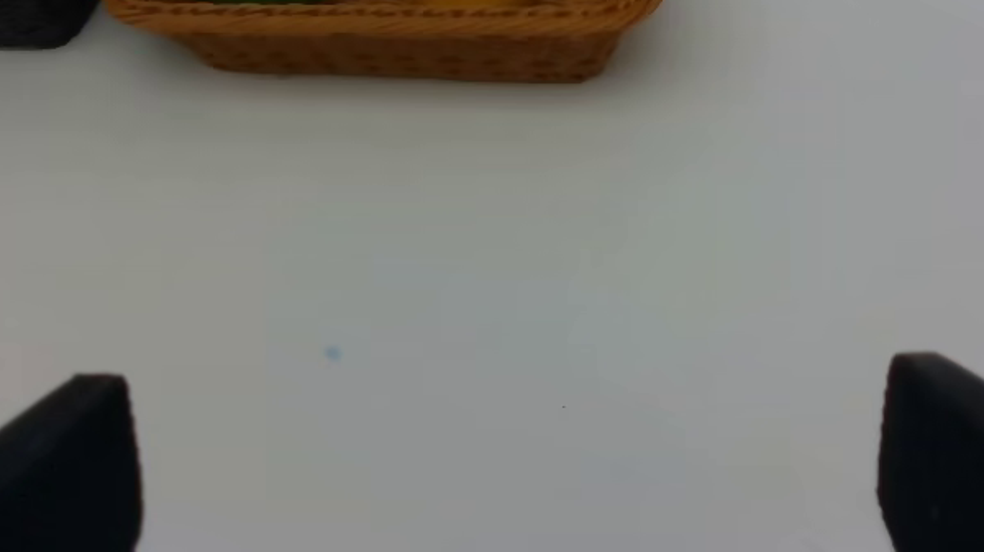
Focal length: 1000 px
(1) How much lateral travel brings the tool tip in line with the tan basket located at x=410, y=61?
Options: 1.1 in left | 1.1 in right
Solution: 1.1 in left
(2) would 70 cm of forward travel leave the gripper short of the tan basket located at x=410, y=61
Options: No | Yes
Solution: No
